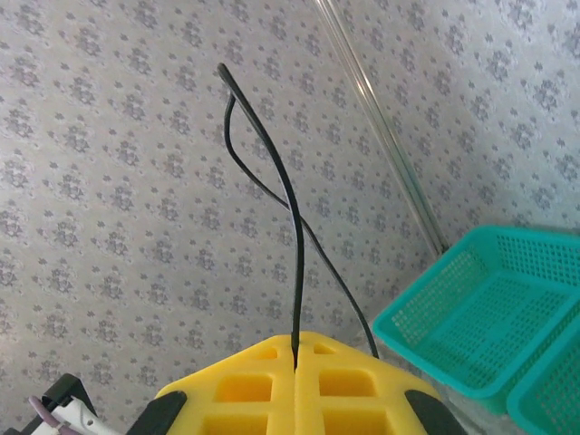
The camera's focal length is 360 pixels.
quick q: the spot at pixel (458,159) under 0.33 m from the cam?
No
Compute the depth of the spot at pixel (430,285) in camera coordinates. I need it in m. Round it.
0.72 m
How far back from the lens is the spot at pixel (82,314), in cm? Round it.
67 cm
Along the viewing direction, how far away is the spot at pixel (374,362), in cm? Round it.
7 cm
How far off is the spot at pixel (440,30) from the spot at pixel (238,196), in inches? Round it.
19 in
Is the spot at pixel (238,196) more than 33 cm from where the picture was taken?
Yes
